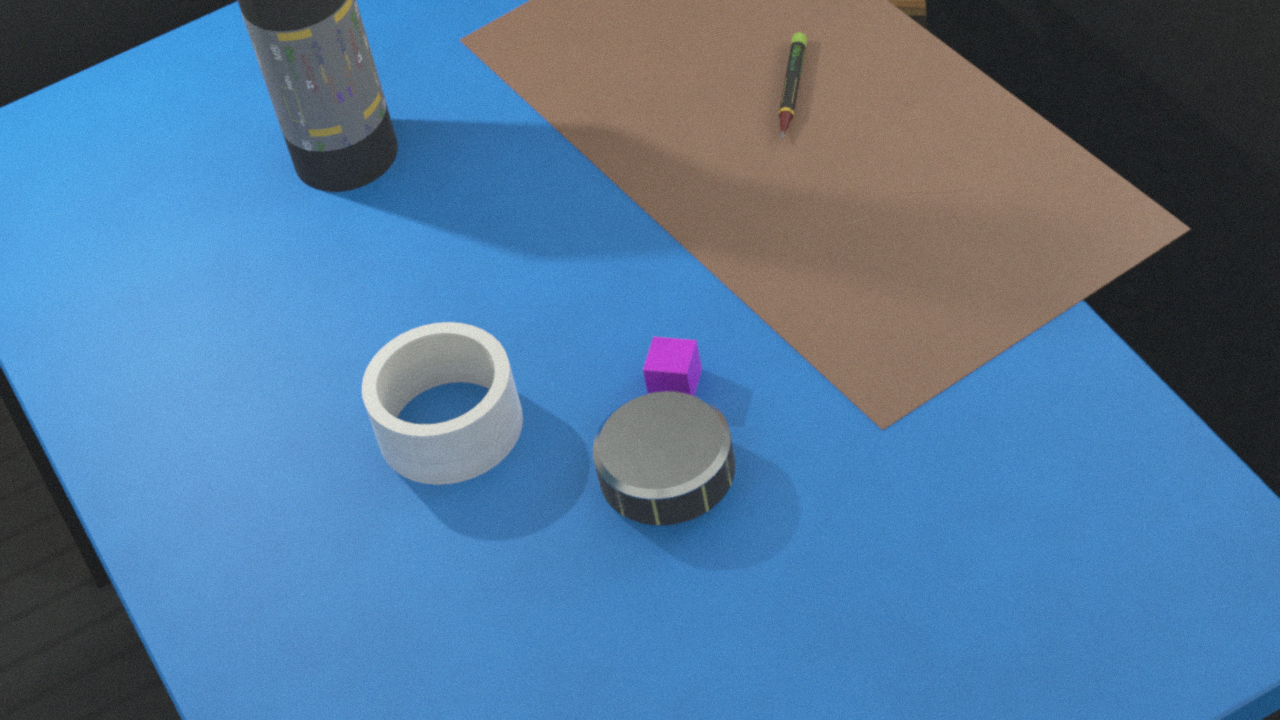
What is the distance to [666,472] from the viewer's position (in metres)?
1.50

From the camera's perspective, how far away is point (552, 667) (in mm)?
1458

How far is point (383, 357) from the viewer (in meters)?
1.58

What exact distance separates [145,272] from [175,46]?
23.9cm

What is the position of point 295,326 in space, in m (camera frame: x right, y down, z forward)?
(-0.232, -0.023, 1.673)

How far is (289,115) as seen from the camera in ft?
5.61

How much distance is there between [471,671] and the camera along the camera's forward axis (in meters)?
1.46

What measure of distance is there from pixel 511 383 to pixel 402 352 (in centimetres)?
7.8

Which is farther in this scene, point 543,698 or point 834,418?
point 834,418

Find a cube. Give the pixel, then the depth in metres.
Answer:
[672, 365], 1.563 metres

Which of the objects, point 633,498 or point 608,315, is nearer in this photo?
point 633,498

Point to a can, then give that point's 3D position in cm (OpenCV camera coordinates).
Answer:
(664, 458), at (1.5, 6.0, 150.6)

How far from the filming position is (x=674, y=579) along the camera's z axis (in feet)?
4.88

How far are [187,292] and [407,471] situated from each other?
249 millimetres

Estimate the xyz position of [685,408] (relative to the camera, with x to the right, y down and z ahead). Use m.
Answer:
(0.028, 0.030, 1.530)

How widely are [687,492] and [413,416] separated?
21.2 centimetres

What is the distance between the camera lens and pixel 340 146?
5.655 feet

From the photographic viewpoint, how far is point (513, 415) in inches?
61.63

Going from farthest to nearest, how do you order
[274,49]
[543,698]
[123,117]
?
1. [123,117]
2. [274,49]
3. [543,698]
